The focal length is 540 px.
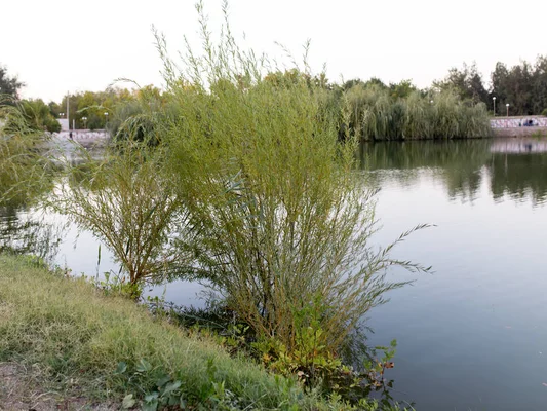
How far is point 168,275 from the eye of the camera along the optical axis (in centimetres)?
749

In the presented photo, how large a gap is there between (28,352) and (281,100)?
3.04 meters

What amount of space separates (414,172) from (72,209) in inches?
715

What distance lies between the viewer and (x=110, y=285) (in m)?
7.35

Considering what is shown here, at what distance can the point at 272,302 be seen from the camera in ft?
17.9

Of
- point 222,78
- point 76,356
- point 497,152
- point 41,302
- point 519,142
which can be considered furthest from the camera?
point 519,142

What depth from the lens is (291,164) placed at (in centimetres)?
490

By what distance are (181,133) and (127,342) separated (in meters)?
2.56

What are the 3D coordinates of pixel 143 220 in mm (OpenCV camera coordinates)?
(-1746, 199, 7191)

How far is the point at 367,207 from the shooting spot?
19.0 feet

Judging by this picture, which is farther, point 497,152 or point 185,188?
point 497,152

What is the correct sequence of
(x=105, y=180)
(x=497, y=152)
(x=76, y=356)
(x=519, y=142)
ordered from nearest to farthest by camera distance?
(x=76, y=356) → (x=105, y=180) → (x=497, y=152) → (x=519, y=142)

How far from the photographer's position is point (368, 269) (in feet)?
18.5

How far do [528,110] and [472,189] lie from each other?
2344 inches

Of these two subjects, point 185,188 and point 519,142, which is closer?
point 185,188

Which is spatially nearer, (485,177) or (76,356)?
(76,356)

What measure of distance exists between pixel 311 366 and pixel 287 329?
436mm

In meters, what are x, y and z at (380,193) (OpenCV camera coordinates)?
(3.42, -0.38, 17.32)

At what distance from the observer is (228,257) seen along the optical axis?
5.75 metres

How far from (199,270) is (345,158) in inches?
95.5

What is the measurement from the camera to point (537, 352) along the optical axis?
5860mm

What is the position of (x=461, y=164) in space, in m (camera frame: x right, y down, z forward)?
(8.80, -1.90, 25.43)

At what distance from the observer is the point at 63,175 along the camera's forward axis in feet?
24.5
